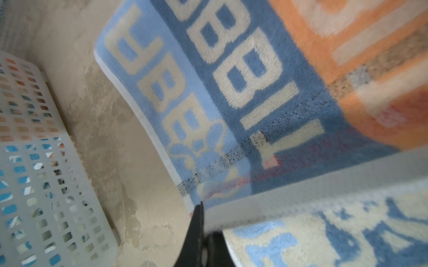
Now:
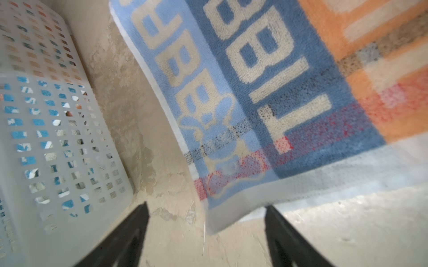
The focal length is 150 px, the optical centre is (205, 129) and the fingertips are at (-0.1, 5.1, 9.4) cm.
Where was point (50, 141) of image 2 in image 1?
[19, 215]
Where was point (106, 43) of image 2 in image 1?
[83, 92]
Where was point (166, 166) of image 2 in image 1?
[150, 218]
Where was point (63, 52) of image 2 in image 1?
[36, 105]
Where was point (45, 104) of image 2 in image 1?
[13, 172]
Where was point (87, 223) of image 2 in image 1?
out of view
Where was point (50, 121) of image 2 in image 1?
[19, 191]
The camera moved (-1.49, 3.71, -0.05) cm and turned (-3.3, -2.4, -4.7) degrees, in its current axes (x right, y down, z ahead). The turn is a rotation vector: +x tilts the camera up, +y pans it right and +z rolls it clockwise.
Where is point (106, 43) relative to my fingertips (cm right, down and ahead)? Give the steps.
Same point in image 1: (83, 92)
Lens distortion: small, but non-square pixels can throw off triangulation
Depth: about 19.3 cm
Right of the camera: about -12.7 cm
Down from the camera: about -10.4 cm
Offset = (right, down, depth) - fingertips = (-12.7, -10.4, 19.3) - (-0.1, 5.1, 9.4) = (-12.6, -15.5, 9.9) cm
Would closing now pinch that exact spot? no
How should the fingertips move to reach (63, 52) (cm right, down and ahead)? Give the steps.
Same point in image 1: (36, 105)
Lens distortion: small, but non-square pixels can throw off triangulation
Depth: about 19.0 cm
Right of the camera: about -18.1 cm
Down from the camera: about -9.1 cm
Offset = (right, down, depth) - fingertips = (-18.1, -9.1, 19.0) - (-0.1, 5.1, 9.4) = (-18.0, -14.2, 9.6) cm
Would closing now pinch that exact spot? no
